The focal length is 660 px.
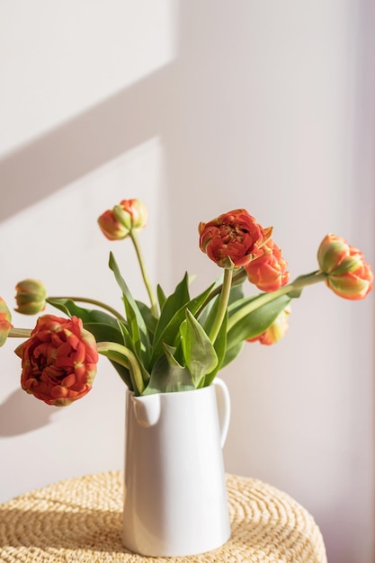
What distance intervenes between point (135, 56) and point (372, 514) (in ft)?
3.11

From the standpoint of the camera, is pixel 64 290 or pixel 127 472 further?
pixel 64 290

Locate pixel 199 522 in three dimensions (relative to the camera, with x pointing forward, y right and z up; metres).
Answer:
(0.81, 0.01, -0.30)

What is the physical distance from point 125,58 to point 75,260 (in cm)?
36

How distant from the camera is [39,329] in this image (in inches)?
25.4

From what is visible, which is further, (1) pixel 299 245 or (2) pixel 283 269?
(1) pixel 299 245

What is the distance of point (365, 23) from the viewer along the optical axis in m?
1.17

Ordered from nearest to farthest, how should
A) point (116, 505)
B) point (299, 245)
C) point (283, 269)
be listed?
point (283, 269), point (116, 505), point (299, 245)

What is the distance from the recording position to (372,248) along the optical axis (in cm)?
119

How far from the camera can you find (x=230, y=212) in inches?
27.9

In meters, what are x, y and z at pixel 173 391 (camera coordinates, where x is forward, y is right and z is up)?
(0.81, -0.02, -0.14)

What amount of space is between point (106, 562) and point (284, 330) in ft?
1.30

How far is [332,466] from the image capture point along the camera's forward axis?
1.25 m

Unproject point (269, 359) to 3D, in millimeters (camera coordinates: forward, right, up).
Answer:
(1227, 152, -145)

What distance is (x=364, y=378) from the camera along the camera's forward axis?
122cm

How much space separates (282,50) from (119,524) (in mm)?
844

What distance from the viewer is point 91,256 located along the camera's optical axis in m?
1.17

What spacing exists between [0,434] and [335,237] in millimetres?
688

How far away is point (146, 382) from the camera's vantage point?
0.82 m

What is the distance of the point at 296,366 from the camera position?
123 centimetres

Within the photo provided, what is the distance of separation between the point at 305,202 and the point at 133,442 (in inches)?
23.1

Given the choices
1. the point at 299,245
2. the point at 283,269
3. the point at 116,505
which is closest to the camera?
the point at 283,269

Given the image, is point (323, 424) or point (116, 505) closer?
point (116, 505)
